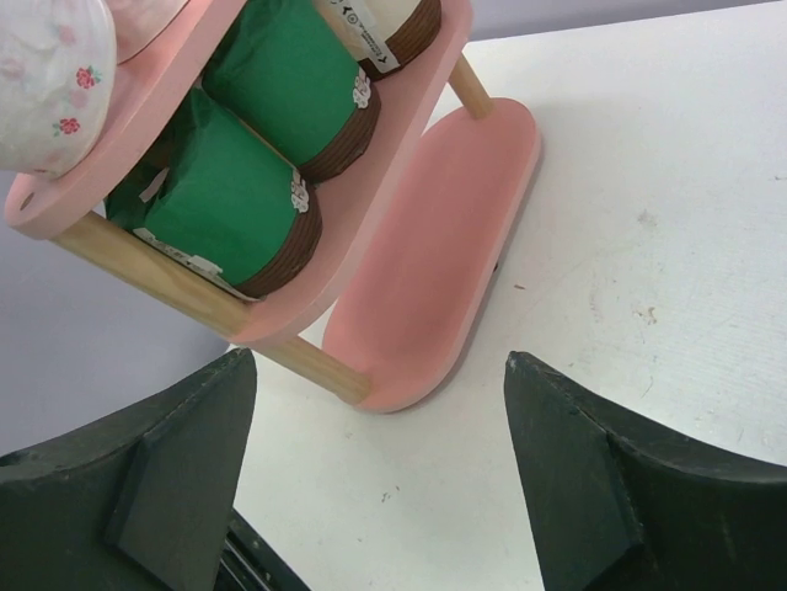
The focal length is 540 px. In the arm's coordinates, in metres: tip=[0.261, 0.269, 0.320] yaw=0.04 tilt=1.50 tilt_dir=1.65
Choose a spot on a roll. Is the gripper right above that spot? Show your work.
Roll: pixel (283, 74)
Where the gripper would land: (649, 541)
Offset right in the picture ≈ -0.108 m
Offset up in the picture ≈ 0.277 m
Picture right, in the arm's axes = (cos(yaw), sin(yaw)) = (cos(0.04), sin(0.04)) = (0.999, 0.040)
Picture up, in the arm's axes = (-sin(yaw), cos(yaw)) = (-0.040, 0.999)
Move = offset right × picture right + offset up × picture up = -0.108 × (0.999, 0.040) + 0.277 × (-0.040, 0.999) = (-0.119, 0.272) m
Goal = tip + move = (0.261, 0.269) + (-0.119, 0.272) = (0.142, 0.541) m
Length of the move = √((-0.119)² + 0.272²) = 0.297 m
Lined up (within 0.02 m)? 0.297 ≥ 0.02, so no
